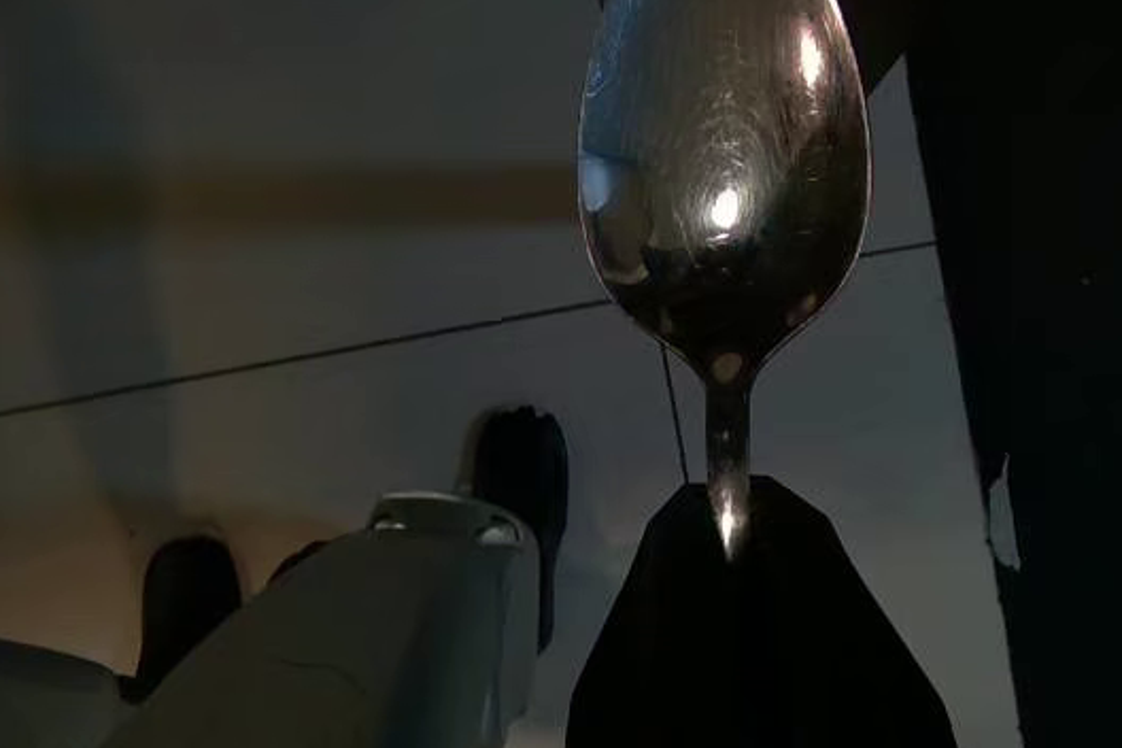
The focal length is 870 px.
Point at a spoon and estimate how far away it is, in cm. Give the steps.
Location: (725, 132)
Endpoints: (585, 234), (861, 234)
Span in pixels = 861 - 585 = 276 px
Actual span ≈ 3.6 cm
Depth = focal length * actual span / span in pixels = 870 * 3.6 / 276 = 11.3 cm
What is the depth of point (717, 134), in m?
0.106
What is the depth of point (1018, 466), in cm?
64.7
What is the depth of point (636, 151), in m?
0.109
